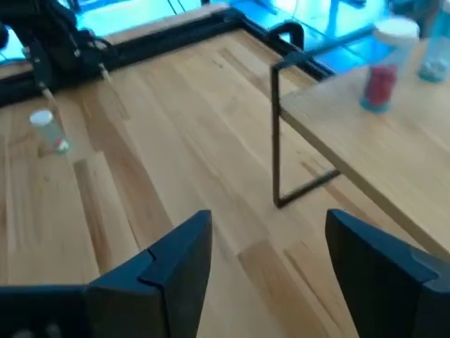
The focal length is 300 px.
Q1. What's the remaining forward stroke to the white cap located at 396,29?
[A] 24 centimetres
[B] 12 centimetres
A1. B

Q2. Before grasping the white cap located at 396,29, should you move the gripper right?
[A] Yes
[B] No
A2. A

